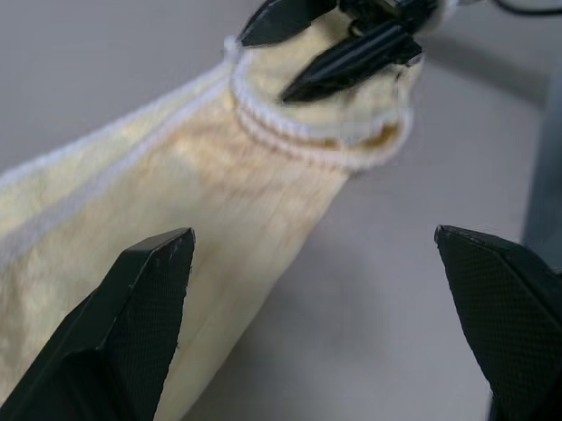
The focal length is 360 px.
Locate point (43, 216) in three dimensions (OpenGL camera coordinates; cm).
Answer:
(-10.7, -0.3, -16.0)

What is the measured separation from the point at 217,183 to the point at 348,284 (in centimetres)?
8.5

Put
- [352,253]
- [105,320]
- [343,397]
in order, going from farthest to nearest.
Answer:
[352,253], [343,397], [105,320]

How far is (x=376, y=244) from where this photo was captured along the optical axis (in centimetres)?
19.4

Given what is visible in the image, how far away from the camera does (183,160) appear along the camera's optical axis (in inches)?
7.51

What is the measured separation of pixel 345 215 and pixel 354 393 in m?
0.092

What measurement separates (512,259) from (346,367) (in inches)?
3.95

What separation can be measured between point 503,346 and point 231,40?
0.892ft

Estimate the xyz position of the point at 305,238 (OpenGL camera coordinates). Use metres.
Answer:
(0.013, -0.015, -0.187)

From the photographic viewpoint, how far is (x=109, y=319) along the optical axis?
6.1 centimetres

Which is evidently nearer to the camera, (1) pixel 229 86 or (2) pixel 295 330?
(2) pixel 295 330

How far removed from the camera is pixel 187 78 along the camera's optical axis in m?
0.241

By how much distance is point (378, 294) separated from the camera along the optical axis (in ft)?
0.576

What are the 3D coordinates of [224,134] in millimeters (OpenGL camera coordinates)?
(-33, 44, -207)

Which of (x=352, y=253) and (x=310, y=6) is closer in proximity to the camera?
(x=352, y=253)

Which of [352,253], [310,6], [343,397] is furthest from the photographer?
[310,6]

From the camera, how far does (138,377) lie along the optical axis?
2.62 inches

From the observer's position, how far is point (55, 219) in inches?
6.29

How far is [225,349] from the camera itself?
14.7 centimetres

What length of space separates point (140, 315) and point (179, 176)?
4.94 inches

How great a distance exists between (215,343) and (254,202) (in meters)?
0.073

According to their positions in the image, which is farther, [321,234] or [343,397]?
[321,234]

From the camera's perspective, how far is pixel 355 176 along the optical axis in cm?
22.0
